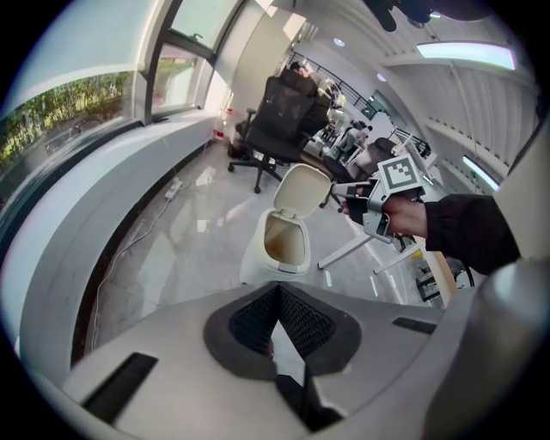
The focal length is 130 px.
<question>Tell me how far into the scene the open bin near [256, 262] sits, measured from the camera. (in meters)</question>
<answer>0.418m.</answer>
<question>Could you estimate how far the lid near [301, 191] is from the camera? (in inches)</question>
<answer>19.8in.</answer>
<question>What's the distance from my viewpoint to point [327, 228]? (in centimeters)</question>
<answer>135.2cm.</answer>
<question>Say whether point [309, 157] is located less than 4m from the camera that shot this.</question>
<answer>Yep.</answer>
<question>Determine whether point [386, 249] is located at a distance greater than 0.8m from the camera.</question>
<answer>Yep.</answer>
